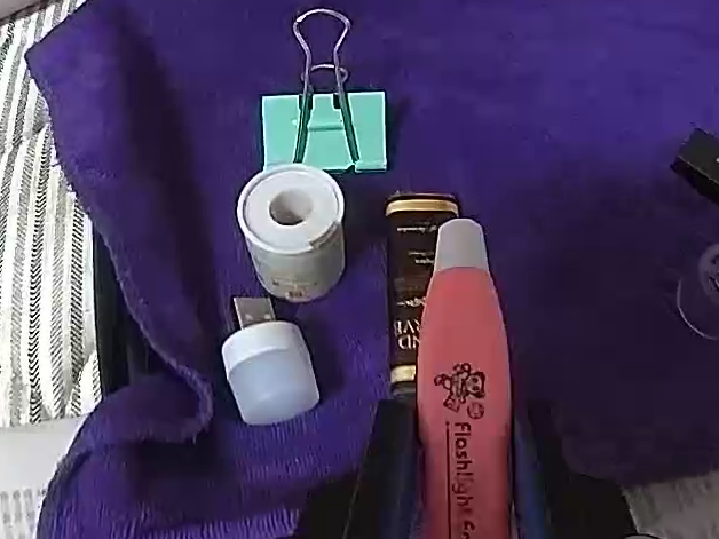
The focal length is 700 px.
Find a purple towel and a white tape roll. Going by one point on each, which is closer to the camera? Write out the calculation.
Purple towel: pixel (543, 64), depth ≈ 27.5 cm
White tape roll: pixel (289, 214), depth ≈ 19.6 cm
Compare the depths: 19.6 < 27.5
Closer: white tape roll
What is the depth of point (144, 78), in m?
0.226
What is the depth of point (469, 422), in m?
0.115
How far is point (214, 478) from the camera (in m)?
0.169
